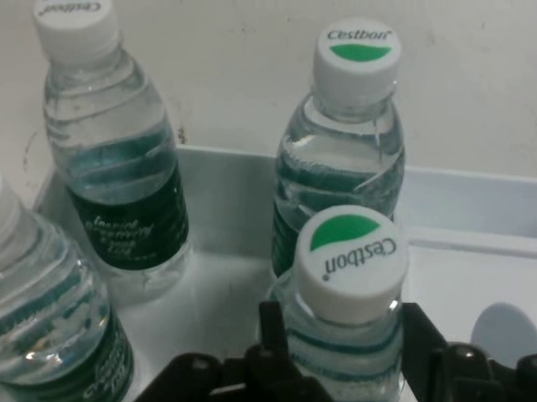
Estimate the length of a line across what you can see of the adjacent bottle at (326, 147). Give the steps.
True size ≈ 5.4 cm
Edge pixels: (279, 145), (403, 152)
Size in the image = sqrt((403 - 279)^2 + (152 - 145)^2) = 124 px
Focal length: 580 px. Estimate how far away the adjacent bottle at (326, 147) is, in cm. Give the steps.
Distance = focal length * true size / size in the image = 580 * 5.4 / 124 = 25.3 cm
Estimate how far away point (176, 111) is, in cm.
46.7
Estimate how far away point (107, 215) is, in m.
0.295
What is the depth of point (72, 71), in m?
0.241
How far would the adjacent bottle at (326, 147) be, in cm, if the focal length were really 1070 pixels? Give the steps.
Distance = focal length * true size / size in the image = 1070 * 5.4 / 124 = 46.6 cm
